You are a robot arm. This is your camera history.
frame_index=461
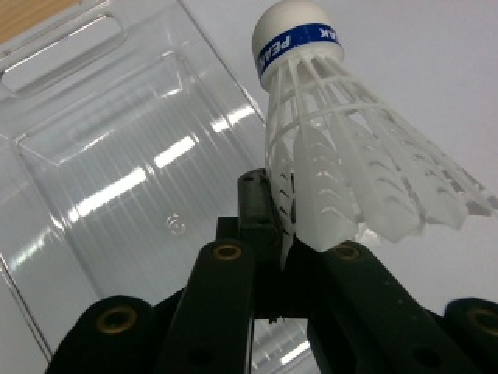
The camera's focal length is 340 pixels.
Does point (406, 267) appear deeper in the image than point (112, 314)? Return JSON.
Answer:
{"result": true}
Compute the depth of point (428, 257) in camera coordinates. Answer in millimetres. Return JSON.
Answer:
{"result_mm": 253}
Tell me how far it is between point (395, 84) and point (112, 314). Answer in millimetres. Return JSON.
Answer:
{"result_mm": 281}
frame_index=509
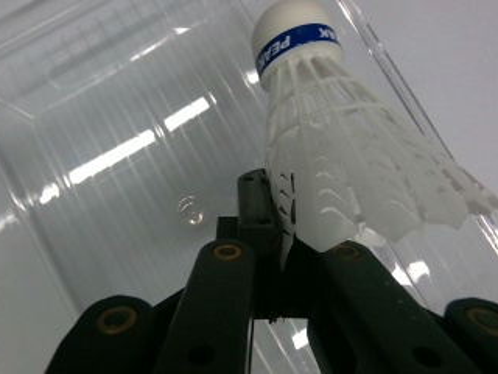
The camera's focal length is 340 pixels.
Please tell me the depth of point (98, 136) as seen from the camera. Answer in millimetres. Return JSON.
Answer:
{"result_mm": 167}
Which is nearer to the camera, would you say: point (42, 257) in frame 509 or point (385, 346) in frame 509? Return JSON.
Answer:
{"result": "point (385, 346) in frame 509"}
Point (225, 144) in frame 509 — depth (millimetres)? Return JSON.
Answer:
{"result_mm": 170}
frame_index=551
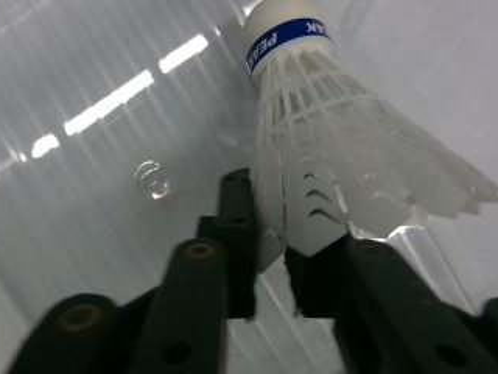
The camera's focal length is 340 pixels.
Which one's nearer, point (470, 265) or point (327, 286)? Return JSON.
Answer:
{"result": "point (327, 286)"}
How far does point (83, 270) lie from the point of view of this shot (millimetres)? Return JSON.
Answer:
{"result_mm": 125}
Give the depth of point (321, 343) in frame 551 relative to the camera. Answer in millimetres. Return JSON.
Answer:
{"result_mm": 129}
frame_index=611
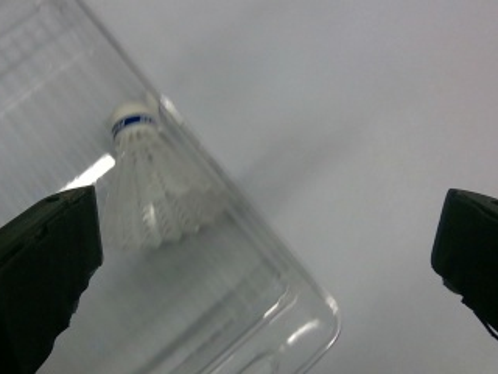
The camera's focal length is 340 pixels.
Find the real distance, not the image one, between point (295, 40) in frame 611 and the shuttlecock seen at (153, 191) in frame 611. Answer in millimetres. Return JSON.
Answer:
{"result_mm": 135}
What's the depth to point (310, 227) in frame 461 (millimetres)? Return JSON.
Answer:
{"result_mm": 77}
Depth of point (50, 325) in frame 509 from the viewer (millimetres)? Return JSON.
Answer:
{"result_mm": 159}
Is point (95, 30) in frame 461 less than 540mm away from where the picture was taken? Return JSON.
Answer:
{"result": true}
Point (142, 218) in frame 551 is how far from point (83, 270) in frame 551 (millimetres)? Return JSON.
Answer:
{"result_mm": 31}
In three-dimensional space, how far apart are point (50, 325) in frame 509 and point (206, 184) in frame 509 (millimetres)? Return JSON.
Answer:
{"result_mm": 102}
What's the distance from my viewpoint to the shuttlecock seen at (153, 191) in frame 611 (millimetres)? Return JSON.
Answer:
{"result_mm": 204}
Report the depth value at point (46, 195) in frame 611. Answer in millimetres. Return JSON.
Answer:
{"result_mm": 198}
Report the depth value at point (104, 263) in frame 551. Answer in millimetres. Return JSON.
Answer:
{"result_mm": 125}
